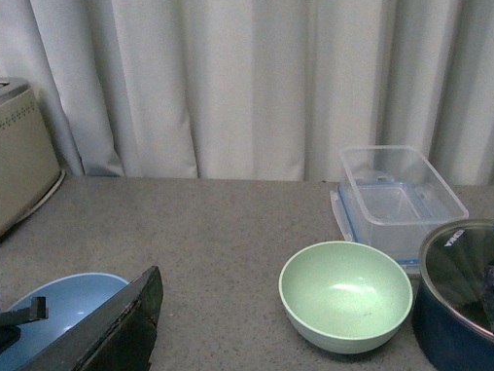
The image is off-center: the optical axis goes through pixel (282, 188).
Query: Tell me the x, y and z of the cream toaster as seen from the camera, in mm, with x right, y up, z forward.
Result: (-393, 22, 569)
